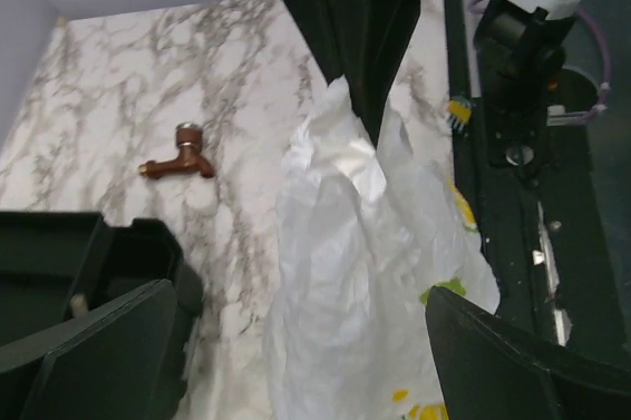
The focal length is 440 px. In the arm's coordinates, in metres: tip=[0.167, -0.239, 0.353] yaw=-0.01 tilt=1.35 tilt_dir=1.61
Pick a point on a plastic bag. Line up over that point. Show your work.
Plastic bag: at (376, 230)
Where the gripper would land: (320, 333)
Error right in the image ≈ 0.028 m
Error up in the image ≈ 0.035 m
Image right, in the arm's axes = (cos(yaw), sin(yaw)) = (cos(-0.01), sin(-0.01)) = (1.000, -0.010)
Image up, in the arm's axes = (-sin(yaw), cos(yaw)) = (0.010, 1.000)
Move = error right * image right + error up * image up = 0.028 * (1.000, -0.010) + 0.035 * (0.010, 1.000) = (0.028, 0.035) m
Target = tip + move = (0.167, -0.239) + (0.028, 0.035) = (0.195, -0.204) m
Distance to move = sqrt(0.028^2 + 0.035^2) = 0.045 m
Lined up already (within 0.02 m)? 0.045 >= 0.02, so no
